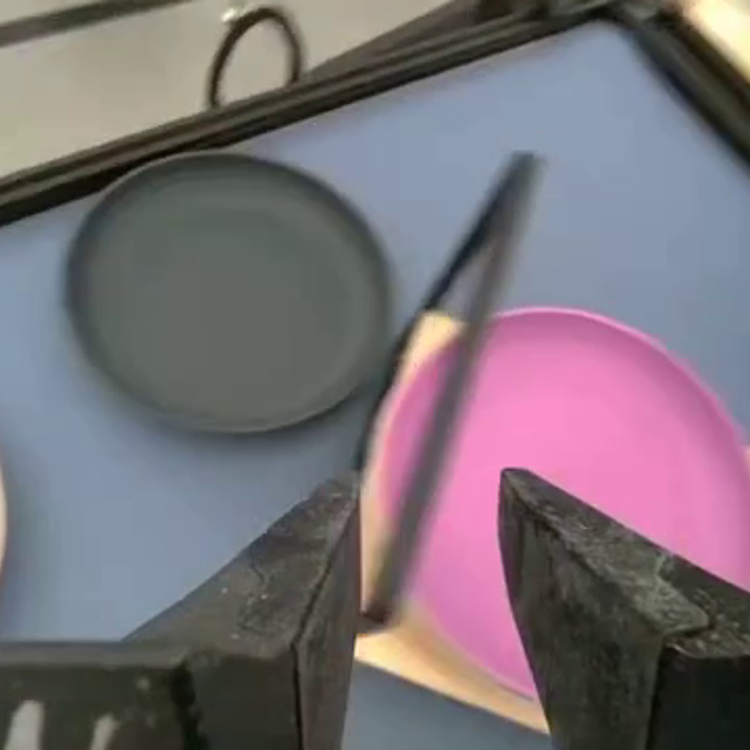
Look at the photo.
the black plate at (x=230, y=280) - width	7.5 inches
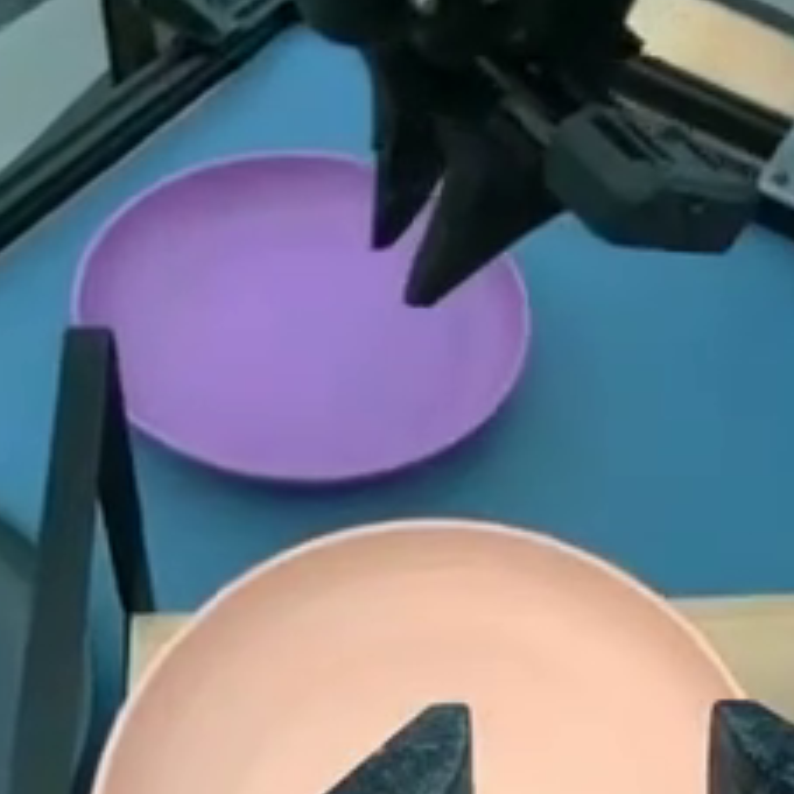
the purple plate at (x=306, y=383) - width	7.6 inches
